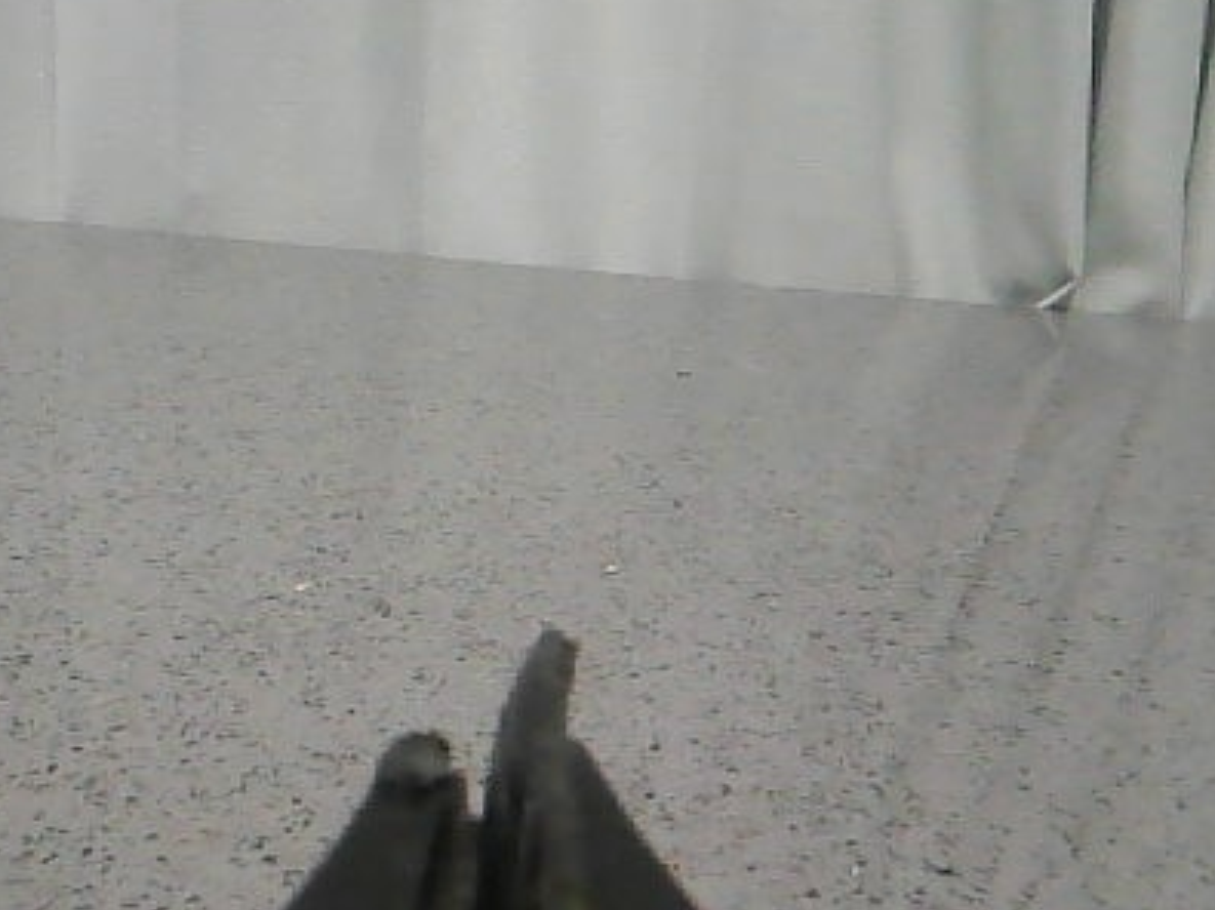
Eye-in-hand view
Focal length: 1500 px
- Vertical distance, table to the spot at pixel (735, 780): 0 mm.
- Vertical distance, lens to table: 164 mm.
